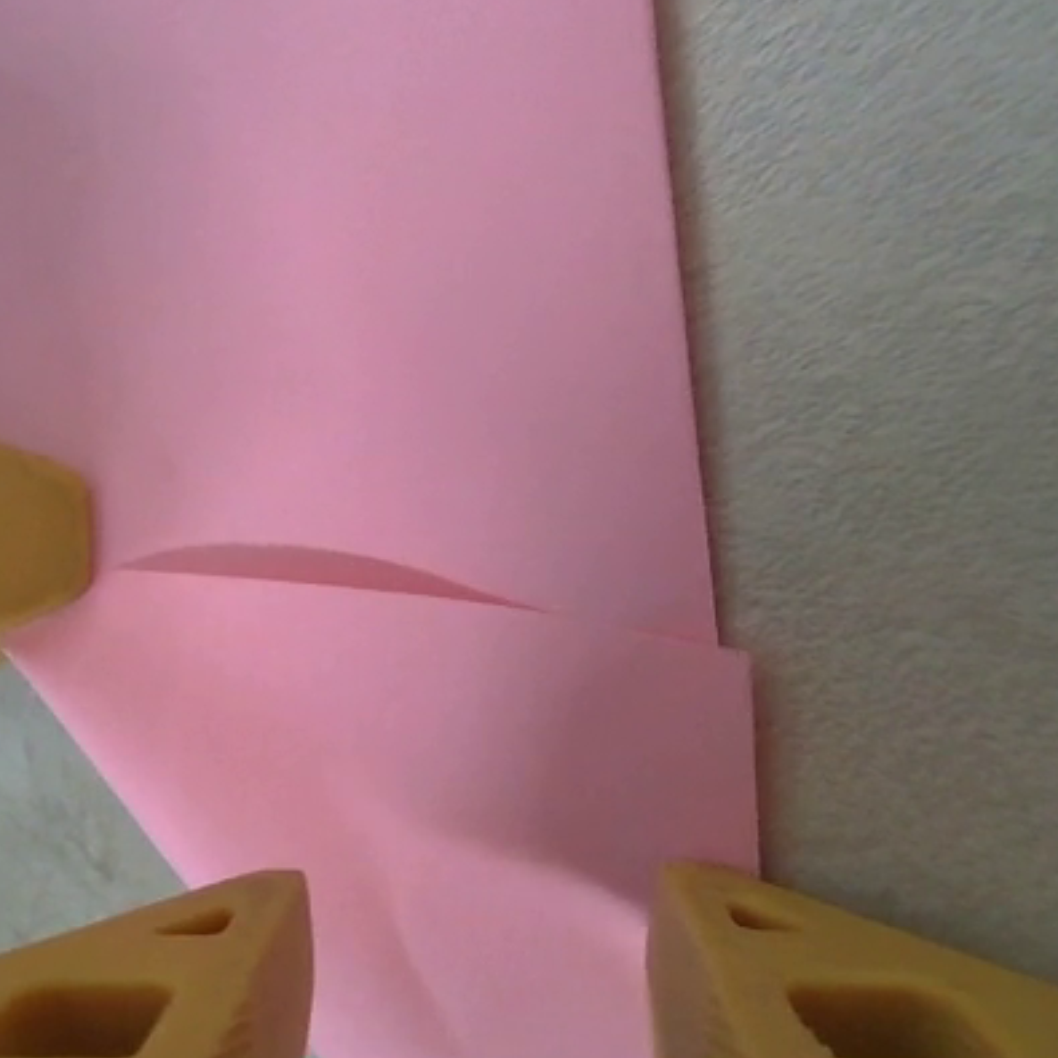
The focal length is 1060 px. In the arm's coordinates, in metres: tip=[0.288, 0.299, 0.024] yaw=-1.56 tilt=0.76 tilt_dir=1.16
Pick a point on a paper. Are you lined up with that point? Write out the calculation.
Paper: pixel (312, 261)
Spot straight below the gripper: (558, 869)
Error right in the image ≈ -0.033 m
Error up in the image ≈ 0.058 m
Image right, in the arm's axes = (cos(yaw), sin(yaw)) = (cos(-1.56), sin(-1.56)) = (0.011, -1.000)
Image up, in the arm's axes = (-sin(yaw), cos(yaw)) = (1.000, 0.011)
Move = error right * image right + error up * image up = -0.033 * (0.011, -1.000) + 0.058 * (1.000, 0.011) = (0.058, 0.034) m
Goal = tip + move = (0.288, 0.299) + (0.058, 0.034) = (0.346, 0.333) m
Length of the move = sqrt(0.058^2 + 0.034^2) = 0.067 m
Lined up (within 0.02 m)? 0.067 >= 0.02, so no
